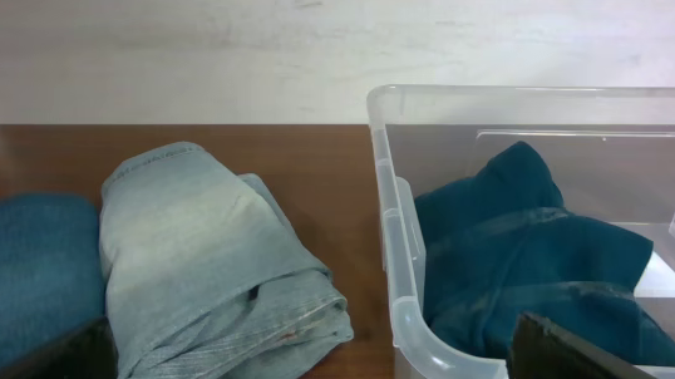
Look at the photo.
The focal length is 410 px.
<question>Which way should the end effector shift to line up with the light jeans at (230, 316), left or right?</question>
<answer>left</answer>
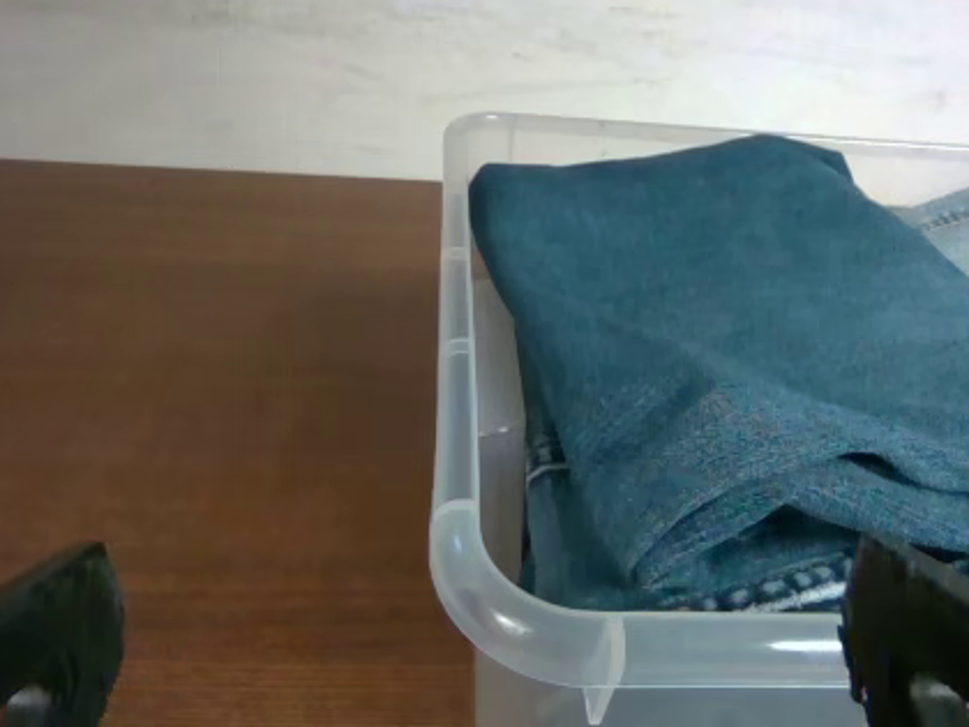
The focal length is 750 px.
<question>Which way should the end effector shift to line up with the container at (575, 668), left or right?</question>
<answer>right</answer>
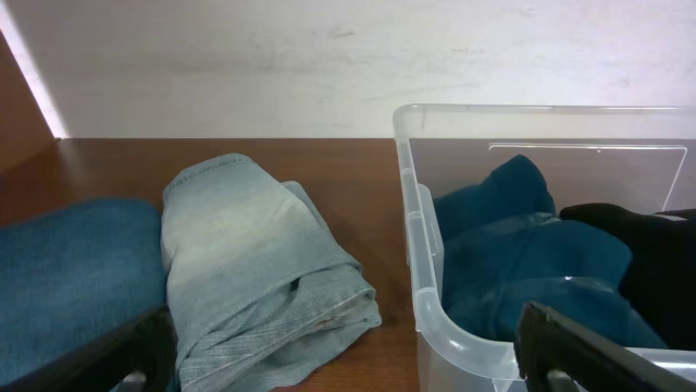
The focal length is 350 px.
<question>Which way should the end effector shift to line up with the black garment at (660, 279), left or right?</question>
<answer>right</answer>
